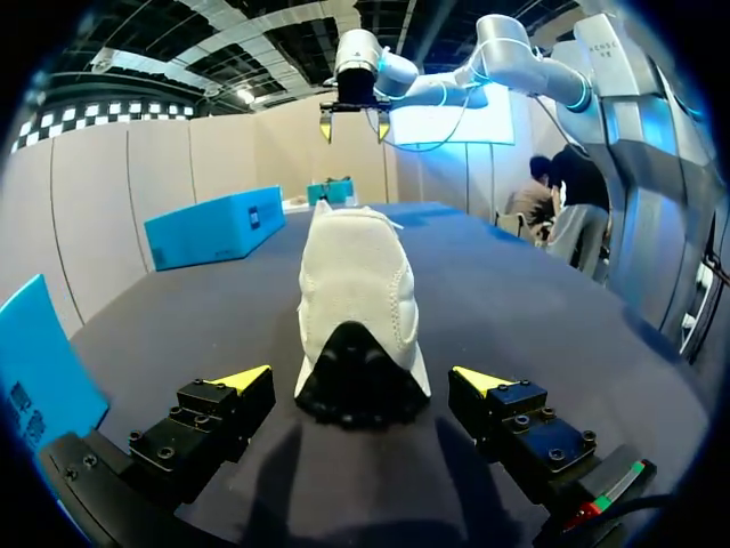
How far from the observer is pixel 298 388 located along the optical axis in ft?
0.506

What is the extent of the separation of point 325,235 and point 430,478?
0.452ft

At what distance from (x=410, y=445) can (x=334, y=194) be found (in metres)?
1.795

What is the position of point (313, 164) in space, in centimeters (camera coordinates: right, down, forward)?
(-53.5, -122.0, 233.6)

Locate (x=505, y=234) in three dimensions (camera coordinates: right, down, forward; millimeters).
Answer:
(355, -111, 519)

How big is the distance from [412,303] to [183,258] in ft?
1.904

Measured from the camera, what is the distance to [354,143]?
2133 millimetres

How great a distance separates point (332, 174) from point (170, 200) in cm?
175.4

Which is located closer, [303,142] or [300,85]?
[303,142]

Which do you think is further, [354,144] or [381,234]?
[354,144]

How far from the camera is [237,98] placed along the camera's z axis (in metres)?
3.377

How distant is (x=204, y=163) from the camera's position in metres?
1.966

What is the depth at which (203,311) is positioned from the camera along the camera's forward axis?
27.8cm

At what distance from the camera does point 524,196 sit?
5.277ft

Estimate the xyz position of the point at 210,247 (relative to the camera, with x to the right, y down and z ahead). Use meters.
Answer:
(-0.344, -0.073, 0.462)

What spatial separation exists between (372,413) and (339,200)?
177.2 centimetres

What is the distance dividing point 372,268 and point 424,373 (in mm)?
87

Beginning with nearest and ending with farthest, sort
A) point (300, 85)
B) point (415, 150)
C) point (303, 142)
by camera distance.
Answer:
point (415, 150), point (303, 142), point (300, 85)

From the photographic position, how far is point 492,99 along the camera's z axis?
1287 mm

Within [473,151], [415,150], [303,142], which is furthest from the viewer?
[303,142]

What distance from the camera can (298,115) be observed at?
2.131 m

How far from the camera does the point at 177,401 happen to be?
0.137m
